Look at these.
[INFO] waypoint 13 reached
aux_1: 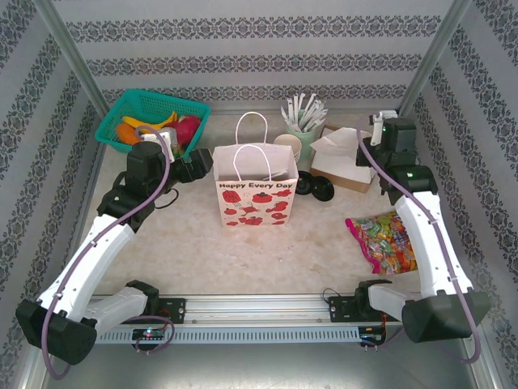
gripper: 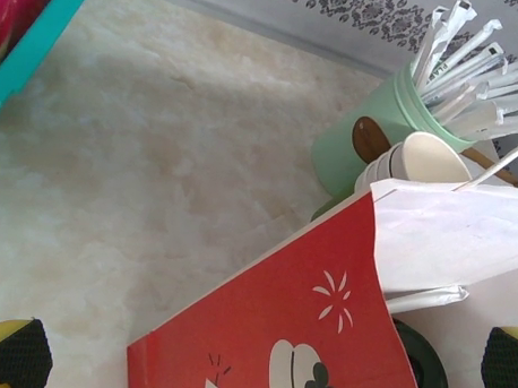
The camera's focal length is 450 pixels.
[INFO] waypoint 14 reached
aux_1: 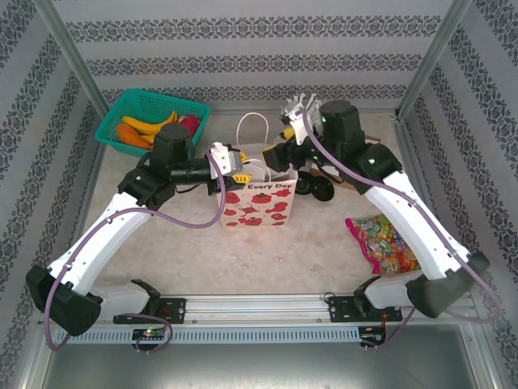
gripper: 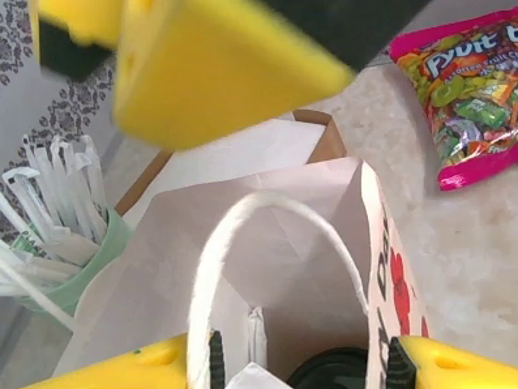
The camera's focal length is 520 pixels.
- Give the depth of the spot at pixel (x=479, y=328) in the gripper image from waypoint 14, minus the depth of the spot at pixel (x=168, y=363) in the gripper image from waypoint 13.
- 6.0 in
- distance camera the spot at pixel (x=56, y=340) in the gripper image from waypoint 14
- 23.5 in
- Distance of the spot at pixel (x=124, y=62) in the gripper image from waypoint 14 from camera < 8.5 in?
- yes
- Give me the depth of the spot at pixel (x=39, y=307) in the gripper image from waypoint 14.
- 17.3 in
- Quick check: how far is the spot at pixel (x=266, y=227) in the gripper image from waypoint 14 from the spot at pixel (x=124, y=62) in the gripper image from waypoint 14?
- 7.4 in
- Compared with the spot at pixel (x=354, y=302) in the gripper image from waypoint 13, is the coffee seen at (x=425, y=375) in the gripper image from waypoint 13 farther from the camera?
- yes
